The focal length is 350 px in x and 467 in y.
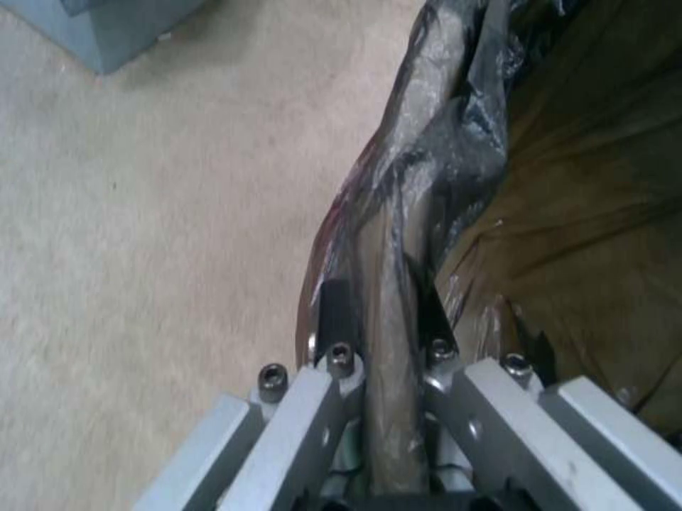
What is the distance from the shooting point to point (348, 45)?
0.661 meters

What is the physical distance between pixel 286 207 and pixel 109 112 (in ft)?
0.803

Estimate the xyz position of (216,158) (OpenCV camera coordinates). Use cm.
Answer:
(-16.5, -10.2, 46.1)

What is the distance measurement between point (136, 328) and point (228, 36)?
0.399 metres

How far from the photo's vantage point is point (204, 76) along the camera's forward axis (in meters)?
0.518

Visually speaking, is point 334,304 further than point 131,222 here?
No

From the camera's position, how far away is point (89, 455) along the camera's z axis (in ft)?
1.020

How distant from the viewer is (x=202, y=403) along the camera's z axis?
0.357 meters

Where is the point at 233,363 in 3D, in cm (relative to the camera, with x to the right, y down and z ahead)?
(-11.6, 8.4, 37.6)

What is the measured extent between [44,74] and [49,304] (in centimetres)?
24.9

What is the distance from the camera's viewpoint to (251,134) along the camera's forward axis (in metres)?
0.497

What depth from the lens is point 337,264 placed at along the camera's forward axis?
0.439 feet

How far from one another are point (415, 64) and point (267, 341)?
0.311 meters

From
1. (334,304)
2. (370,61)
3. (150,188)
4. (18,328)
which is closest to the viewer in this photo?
(334,304)

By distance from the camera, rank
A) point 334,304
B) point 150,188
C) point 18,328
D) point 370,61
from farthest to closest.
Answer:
point 370,61, point 150,188, point 18,328, point 334,304

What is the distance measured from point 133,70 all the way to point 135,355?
12.48 inches

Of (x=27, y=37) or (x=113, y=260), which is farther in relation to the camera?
(x=27, y=37)

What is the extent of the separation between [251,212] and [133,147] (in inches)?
6.26

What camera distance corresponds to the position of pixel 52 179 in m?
0.384

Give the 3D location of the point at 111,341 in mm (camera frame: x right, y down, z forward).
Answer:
(-229, 61, 345)

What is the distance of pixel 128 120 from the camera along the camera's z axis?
0.447 m

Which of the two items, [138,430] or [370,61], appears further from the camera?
[370,61]

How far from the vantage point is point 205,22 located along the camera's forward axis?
571 mm
